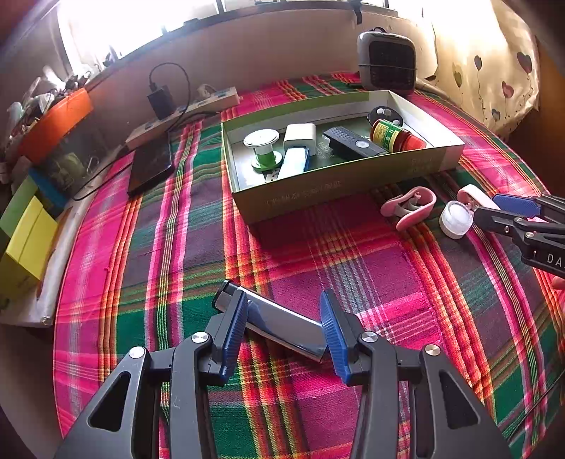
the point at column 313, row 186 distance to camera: 157 millimeters
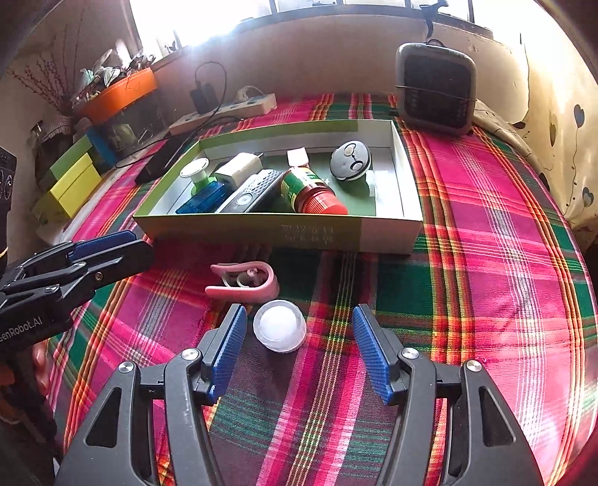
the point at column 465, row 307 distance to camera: 115 millimeters
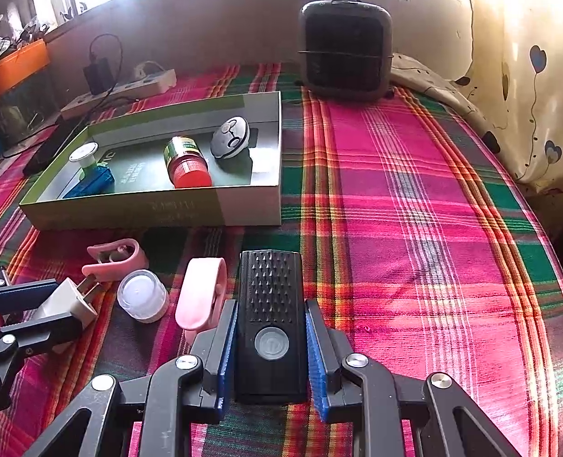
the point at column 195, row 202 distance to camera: 172 millimeters
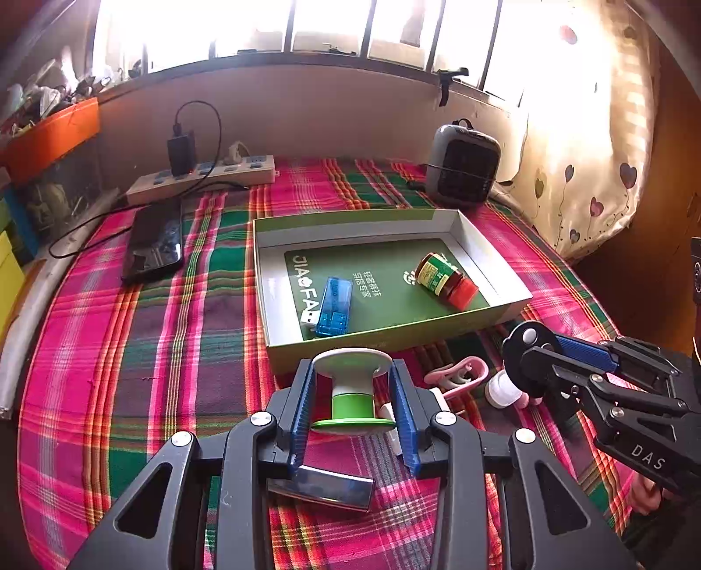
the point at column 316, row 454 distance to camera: 144 millimeters
